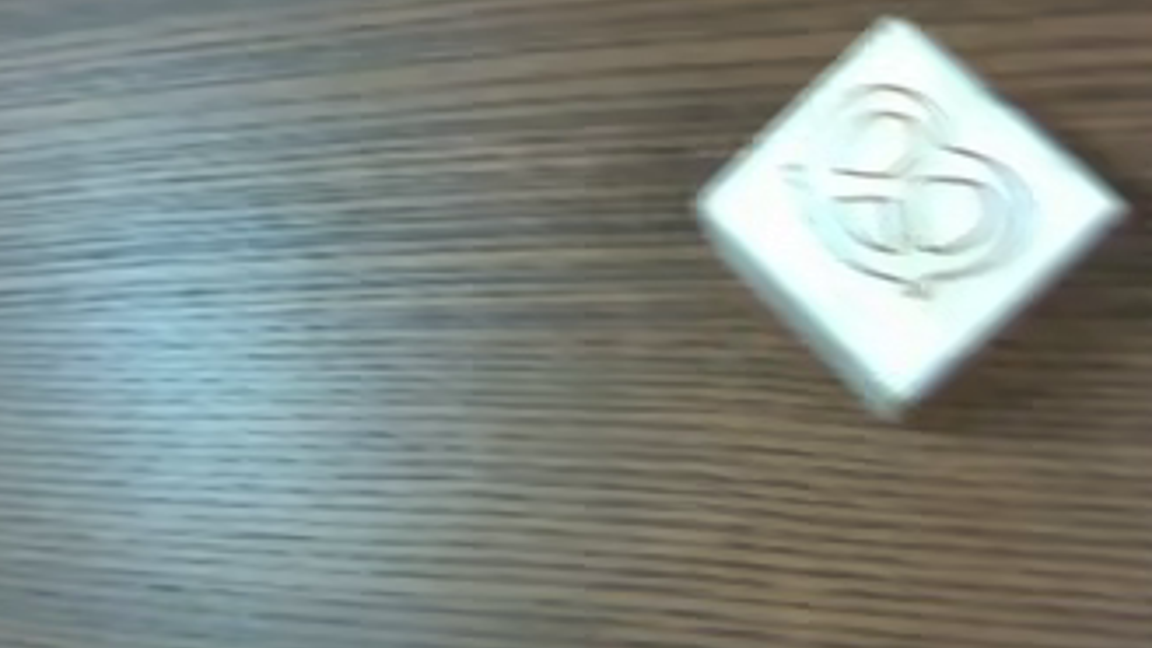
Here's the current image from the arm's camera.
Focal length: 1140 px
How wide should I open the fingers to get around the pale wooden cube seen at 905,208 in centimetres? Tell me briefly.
About 3.1 centimeters, judging by the image.

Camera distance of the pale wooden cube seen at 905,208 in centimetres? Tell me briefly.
Estimated at 11.8 centimeters.

